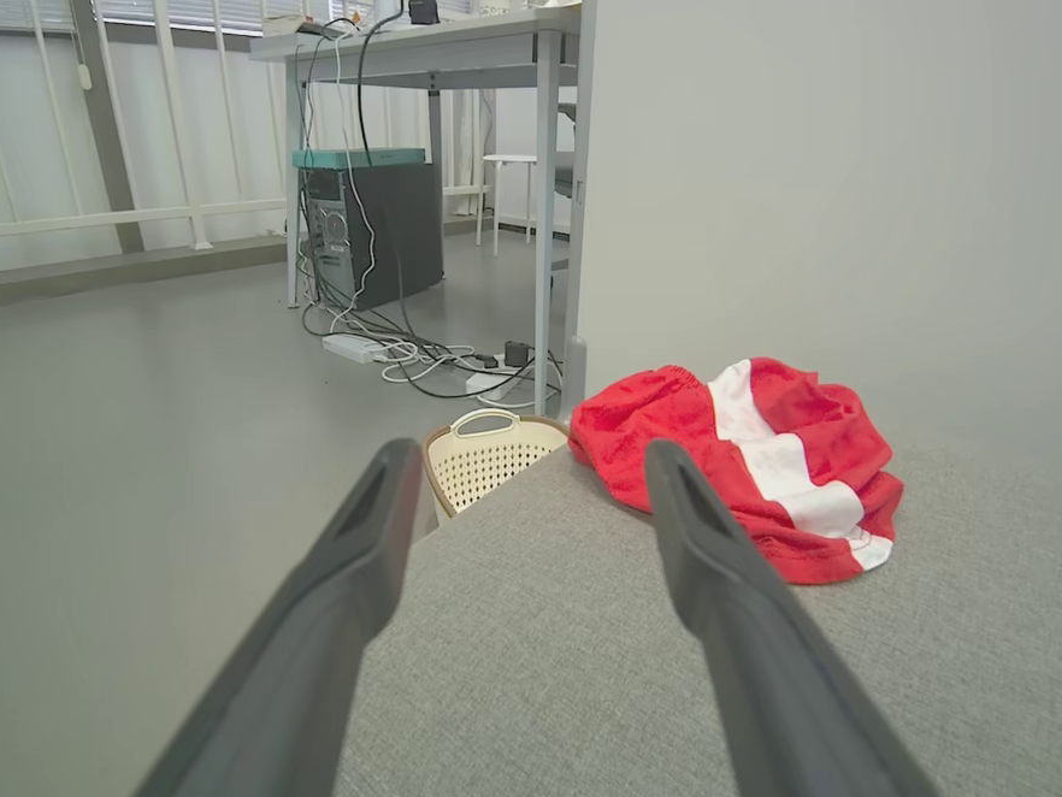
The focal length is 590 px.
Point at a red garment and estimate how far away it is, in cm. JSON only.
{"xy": [806, 495], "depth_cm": 32.9}
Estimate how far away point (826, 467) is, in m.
0.36
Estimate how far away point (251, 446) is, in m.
1.25
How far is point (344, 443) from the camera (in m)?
1.24
